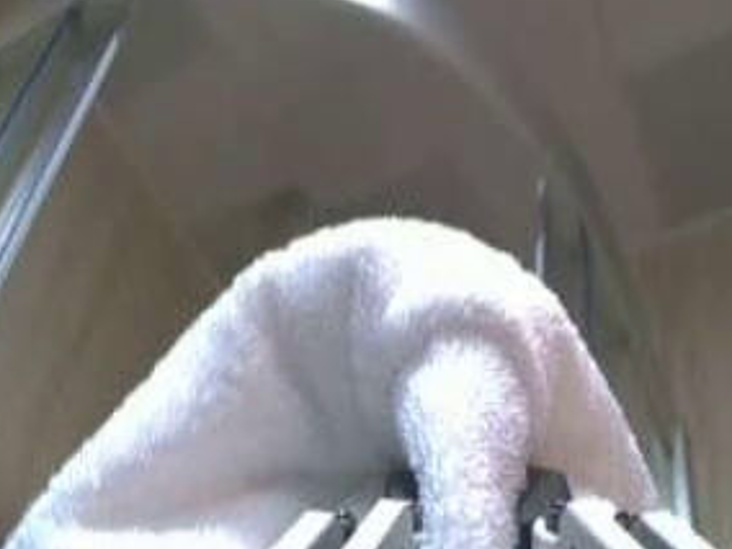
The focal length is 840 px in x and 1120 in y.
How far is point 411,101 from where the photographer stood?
58.24 inches

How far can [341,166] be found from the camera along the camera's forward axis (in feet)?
5.190

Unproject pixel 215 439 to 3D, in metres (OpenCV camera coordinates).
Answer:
(-0.042, 0.035, 0.243)

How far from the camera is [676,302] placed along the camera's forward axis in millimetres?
1465

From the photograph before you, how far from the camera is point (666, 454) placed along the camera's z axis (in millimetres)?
1248

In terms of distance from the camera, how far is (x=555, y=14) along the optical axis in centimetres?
135.6

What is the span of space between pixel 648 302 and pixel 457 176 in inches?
15.24

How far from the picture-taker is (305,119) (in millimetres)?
1542

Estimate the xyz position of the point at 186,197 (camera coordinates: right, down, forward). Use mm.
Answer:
(-346, -116, 1678)

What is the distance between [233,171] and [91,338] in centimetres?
34.4

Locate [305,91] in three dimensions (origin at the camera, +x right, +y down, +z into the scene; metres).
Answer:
(-0.105, -0.247, 1.511)

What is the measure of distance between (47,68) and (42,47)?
43 millimetres

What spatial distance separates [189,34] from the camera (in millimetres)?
1496

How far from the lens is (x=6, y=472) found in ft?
4.252

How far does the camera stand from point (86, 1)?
1.068m
